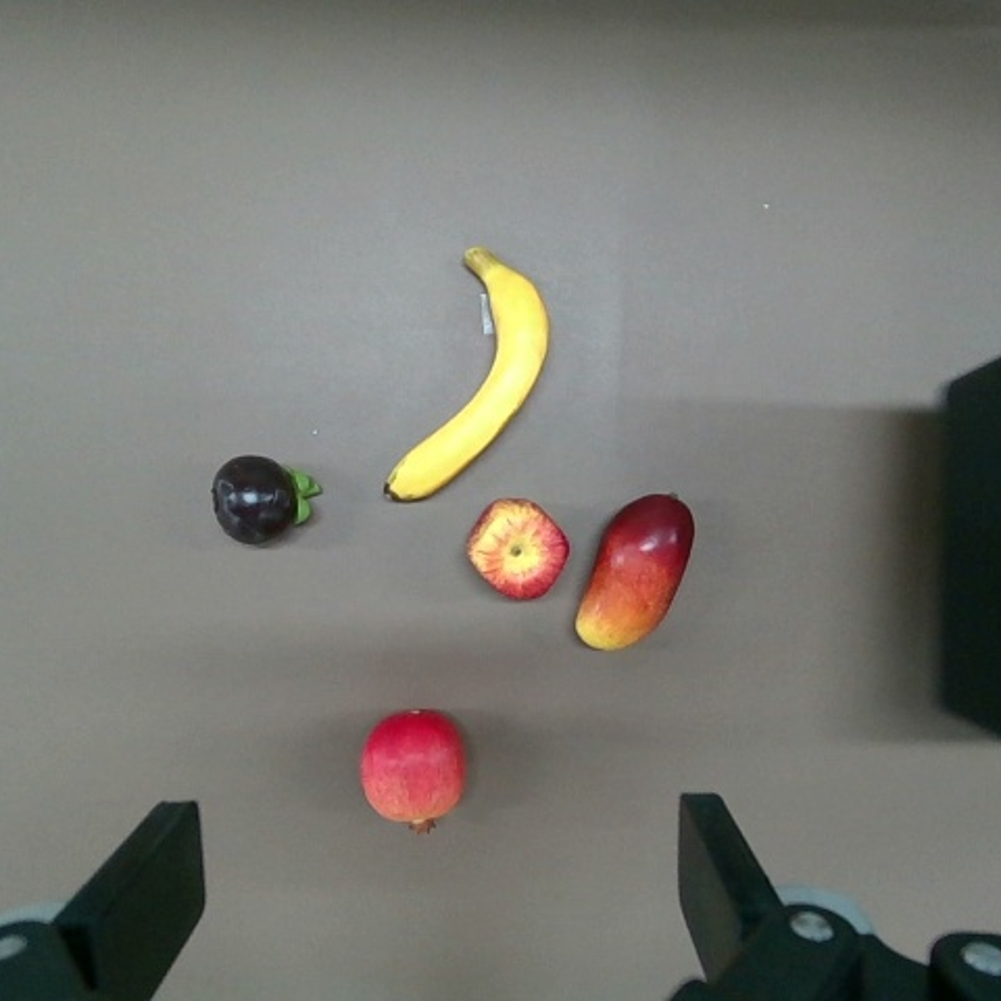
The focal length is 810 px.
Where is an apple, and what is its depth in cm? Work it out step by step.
Location: (516, 543)
Opposite edges: (483, 513), (553, 583)
Size in the image = √((553 - 483)² + (583 - 513)²) = 99 px
True size ≈ 6.7 cm
Depth = focal length · true size / size in the image = 810 · 6.7 / 99 = 54.8 cm
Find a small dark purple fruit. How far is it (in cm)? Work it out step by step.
Location: (261, 499)
Opposite edges: (214, 483), (304, 521)
Size in the image = √((304 - 214)² + (521 - 483)²) = 98 px
True size ≈ 6.7 cm
Depth = focal length · true size / size in the image = 810 · 6.7 / 98 = 55.4 cm
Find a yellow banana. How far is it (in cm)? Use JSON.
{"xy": [445, 453], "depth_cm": 57.2}
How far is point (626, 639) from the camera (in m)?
0.578
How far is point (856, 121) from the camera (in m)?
0.599
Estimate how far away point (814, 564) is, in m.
0.622
